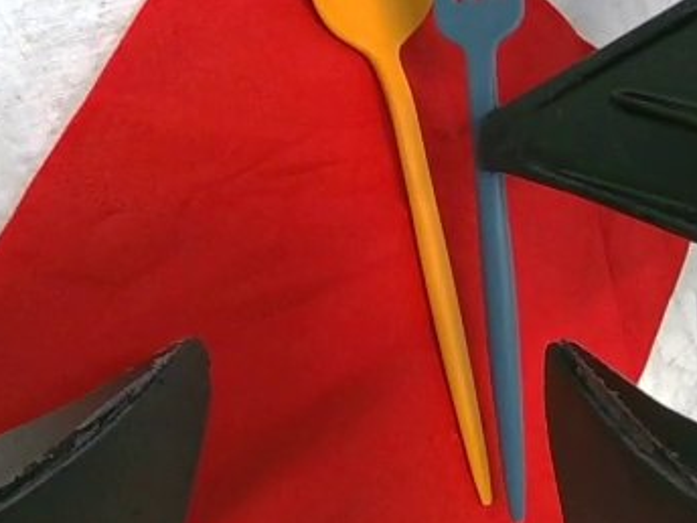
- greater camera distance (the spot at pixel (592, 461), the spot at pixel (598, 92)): the spot at pixel (598, 92)
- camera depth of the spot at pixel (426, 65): 231 millimeters
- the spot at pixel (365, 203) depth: 217 millimeters
